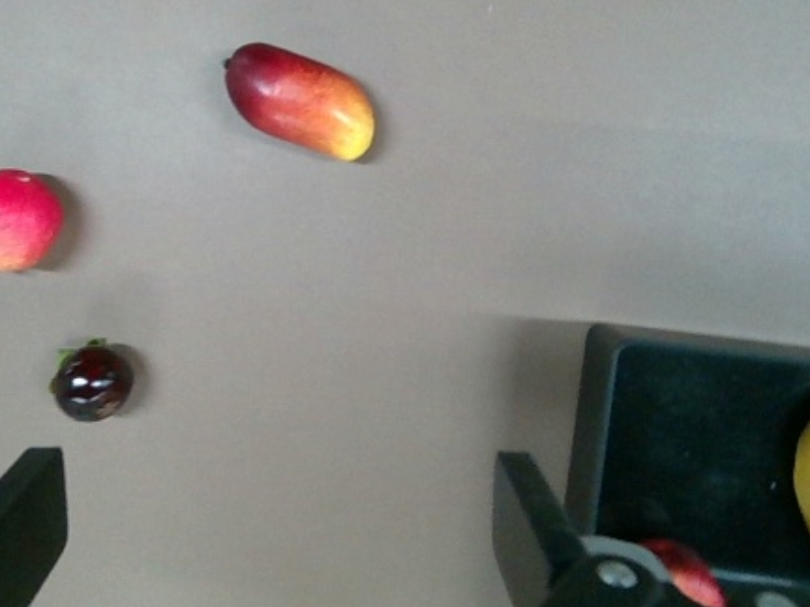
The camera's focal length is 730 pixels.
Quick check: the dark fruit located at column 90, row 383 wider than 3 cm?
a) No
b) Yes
b

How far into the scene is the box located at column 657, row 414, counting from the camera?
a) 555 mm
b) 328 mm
a

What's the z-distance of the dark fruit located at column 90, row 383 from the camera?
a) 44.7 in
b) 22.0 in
b

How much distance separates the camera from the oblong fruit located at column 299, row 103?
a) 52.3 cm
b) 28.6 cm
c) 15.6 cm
a

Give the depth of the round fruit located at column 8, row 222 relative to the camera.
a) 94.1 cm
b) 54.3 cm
b

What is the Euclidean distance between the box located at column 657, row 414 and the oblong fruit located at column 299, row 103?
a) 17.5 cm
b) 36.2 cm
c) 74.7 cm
b

